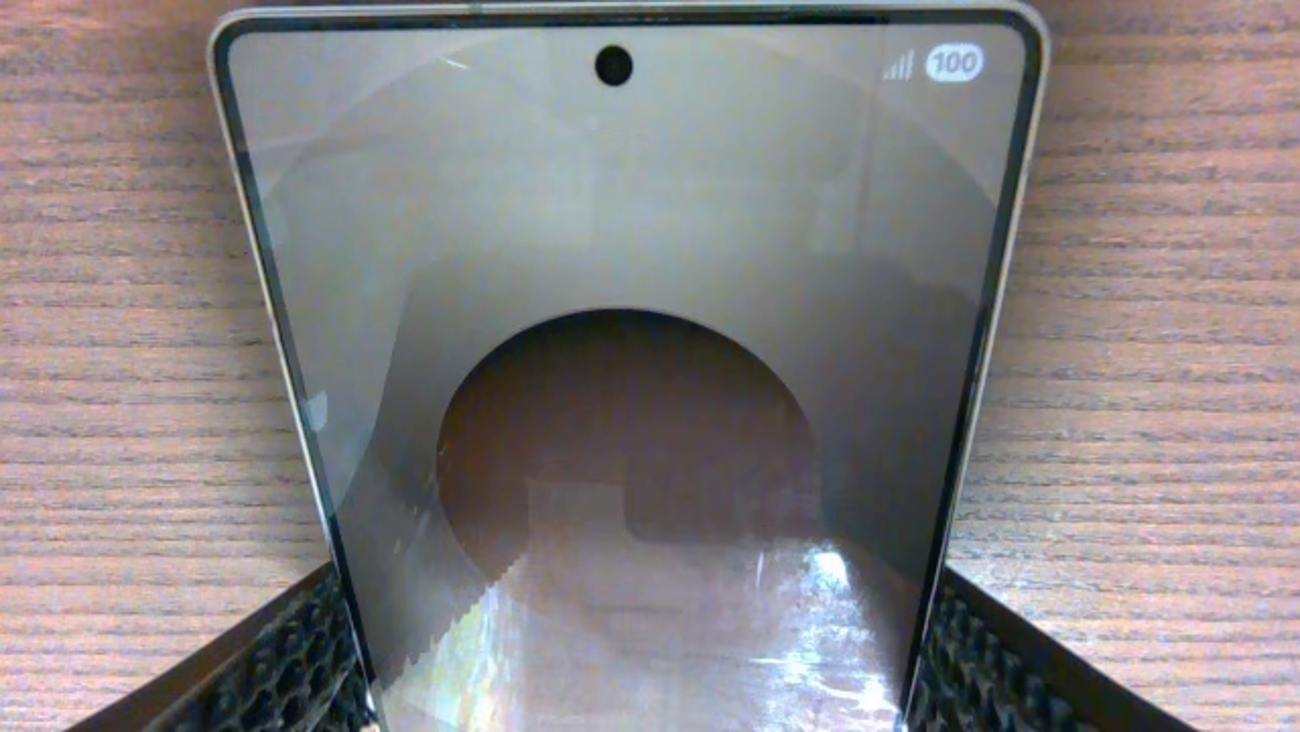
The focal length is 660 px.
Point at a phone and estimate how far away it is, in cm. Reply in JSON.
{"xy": [634, 216], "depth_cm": 6.7}
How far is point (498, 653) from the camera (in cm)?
9.0
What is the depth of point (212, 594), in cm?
9.8
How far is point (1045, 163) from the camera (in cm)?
7.3
